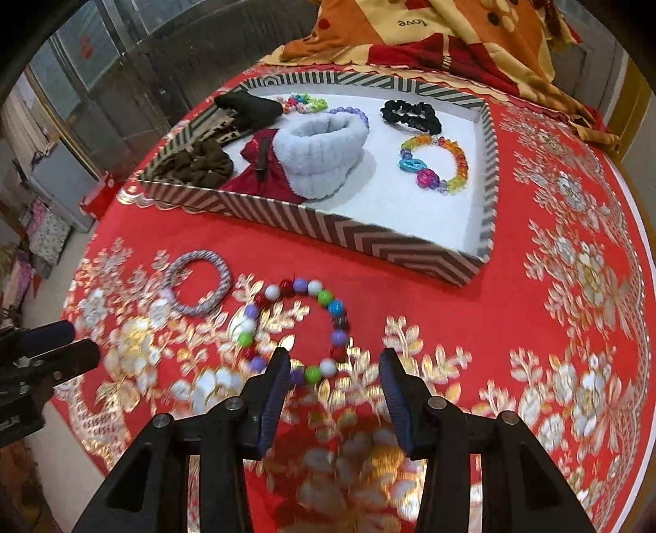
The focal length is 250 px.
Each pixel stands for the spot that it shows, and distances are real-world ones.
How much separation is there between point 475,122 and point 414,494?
1.140 ft

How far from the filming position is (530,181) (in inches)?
7.00

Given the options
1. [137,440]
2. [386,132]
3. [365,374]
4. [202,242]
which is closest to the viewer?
[137,440]

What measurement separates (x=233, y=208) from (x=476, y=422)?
194 millimetres

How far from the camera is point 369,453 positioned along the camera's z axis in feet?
0.392

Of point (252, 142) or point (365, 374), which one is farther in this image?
point (252, 142)

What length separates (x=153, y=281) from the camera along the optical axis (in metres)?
0.184

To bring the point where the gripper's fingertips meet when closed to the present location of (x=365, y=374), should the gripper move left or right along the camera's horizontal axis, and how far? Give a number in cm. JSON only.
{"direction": "right", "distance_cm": 1.9}

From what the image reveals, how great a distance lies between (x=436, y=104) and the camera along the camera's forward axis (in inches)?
8.49

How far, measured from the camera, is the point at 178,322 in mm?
165

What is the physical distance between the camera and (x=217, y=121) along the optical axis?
22.2 centimetres

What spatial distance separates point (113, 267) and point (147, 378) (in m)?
0.144

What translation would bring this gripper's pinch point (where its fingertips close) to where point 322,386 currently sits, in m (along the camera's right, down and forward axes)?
(-0.006, 0.018, 0.009)

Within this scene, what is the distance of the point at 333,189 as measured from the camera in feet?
0.575

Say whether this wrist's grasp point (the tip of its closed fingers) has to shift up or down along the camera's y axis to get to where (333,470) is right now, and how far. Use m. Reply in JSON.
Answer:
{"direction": "down", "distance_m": 0.066}

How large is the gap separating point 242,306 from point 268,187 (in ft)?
0.309

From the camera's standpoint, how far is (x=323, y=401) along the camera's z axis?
134 millimetres

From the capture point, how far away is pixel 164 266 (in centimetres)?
18.7

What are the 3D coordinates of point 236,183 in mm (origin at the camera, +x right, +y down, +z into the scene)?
(-80, -91, 191)

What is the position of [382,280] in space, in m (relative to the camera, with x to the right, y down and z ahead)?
(0.033, -0.007, 0.158)

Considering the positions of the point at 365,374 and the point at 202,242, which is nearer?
the point at 365,374

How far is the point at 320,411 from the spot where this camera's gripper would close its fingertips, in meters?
0.033

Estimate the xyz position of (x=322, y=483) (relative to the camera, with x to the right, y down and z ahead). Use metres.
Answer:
(-0.005, 0.111, 0.115)

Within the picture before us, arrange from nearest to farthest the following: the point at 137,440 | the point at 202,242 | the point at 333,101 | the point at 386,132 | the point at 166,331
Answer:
the point at 137,440 → the point at 166,331 → the point at 202,242 → the point at 386,132 → the point at 333,101

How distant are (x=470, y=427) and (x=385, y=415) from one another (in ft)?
0.224

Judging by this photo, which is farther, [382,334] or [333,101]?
[333,101]

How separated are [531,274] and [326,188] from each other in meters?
0.165
